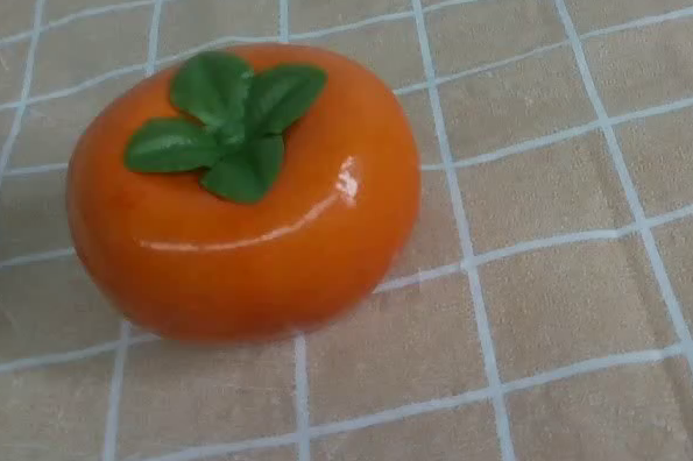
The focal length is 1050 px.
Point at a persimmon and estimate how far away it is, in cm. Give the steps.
Location: (242, 186)
Endpoints: (70, 221), (419, 166)
Size in pixels = sqrt((419 - 70)^2 + (221 - 166)^2) = 353 px
True size ≈ 8.7 cm
Depth = focal length * true size / size in pixels = 1050 * 8.7 / 353 = 25.9 cm
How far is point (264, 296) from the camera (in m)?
0.25
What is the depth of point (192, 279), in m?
0.25
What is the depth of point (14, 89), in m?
0.38
